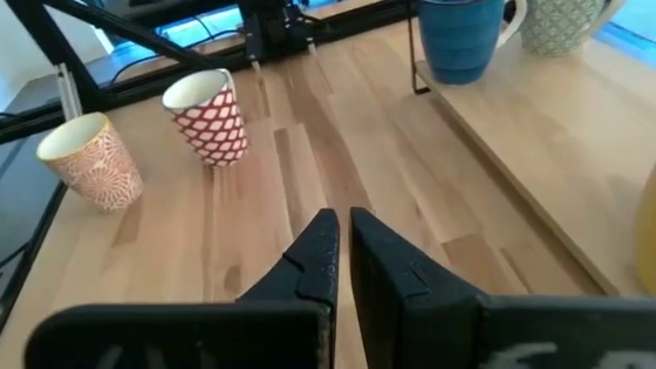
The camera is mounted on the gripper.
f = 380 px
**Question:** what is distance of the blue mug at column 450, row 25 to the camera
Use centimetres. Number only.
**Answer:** 38.3

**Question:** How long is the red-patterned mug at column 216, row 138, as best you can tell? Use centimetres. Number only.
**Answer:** 12.3

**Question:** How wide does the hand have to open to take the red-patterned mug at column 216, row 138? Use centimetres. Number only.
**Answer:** 7.5

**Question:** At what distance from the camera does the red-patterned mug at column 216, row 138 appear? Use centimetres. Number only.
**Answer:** 46.8

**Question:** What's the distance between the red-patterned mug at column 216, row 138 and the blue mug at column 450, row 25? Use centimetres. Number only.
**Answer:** 29.2

